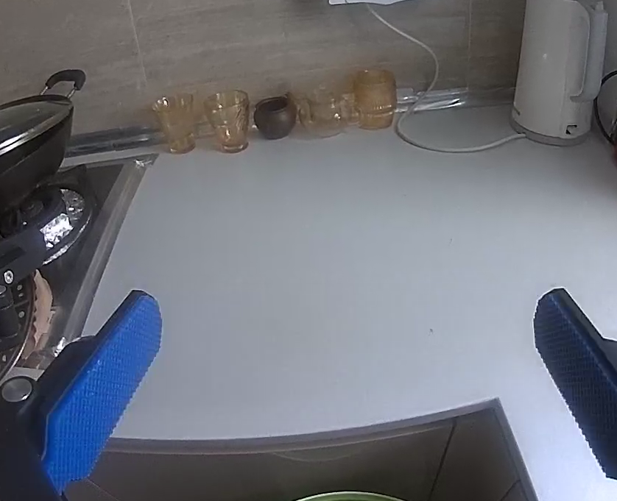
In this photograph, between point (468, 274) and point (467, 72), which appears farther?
point (467, 72)

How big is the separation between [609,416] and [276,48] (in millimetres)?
758

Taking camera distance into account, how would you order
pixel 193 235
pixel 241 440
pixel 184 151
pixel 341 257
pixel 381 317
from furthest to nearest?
1. pixel 184 151
2. pixel 193 235
3. pixel 341 257
4. pixel 381 317
5. pixel 241 440

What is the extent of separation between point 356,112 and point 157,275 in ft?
1.424

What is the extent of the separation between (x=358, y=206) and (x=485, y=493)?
1.330 feet

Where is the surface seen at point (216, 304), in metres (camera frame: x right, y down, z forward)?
(-0.102, 0.062, 0.498)

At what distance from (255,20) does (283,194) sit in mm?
309

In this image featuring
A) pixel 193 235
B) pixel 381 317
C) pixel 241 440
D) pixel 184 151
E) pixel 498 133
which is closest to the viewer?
pixel 241 440

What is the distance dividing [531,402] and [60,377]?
1.262 ft

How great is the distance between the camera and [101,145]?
2.627 ft

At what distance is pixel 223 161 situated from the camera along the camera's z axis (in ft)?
2.393

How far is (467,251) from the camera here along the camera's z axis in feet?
1.680

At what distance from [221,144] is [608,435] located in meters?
0.764

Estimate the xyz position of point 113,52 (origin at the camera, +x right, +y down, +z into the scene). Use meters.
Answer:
(-0.356, -0.335, 0.701)

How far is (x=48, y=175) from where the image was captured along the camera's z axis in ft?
1.842

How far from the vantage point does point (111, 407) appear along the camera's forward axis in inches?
3.70

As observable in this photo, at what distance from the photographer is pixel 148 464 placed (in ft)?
1.445

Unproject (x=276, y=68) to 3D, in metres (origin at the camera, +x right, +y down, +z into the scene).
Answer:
(-0.059, -0.313, 0.744)

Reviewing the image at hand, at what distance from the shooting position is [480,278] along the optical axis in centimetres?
47.9

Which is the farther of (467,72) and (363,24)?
(467,72)

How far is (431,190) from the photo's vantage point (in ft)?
2.000

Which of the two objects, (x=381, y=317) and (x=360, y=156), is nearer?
(x=381, y=317)

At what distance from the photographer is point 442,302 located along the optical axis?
1.516 feet
